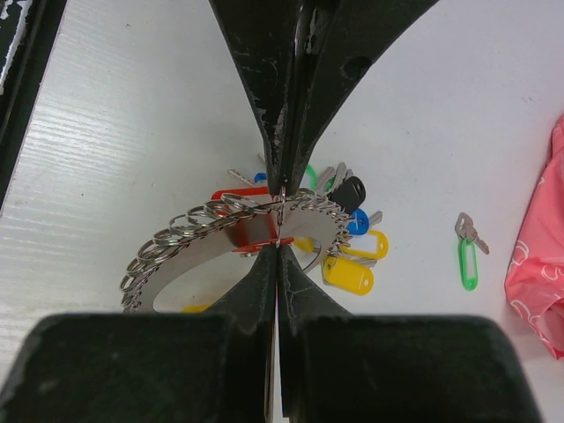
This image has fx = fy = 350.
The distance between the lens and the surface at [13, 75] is 18.1 centimetres.
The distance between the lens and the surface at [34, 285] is 17.5 centimetres.
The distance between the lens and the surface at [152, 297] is 15.3 centimetres.
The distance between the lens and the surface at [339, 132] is 27.2 centimetres.
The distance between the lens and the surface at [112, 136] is 19.9 centimetres.
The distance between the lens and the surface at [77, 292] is 18.3 centimetres.
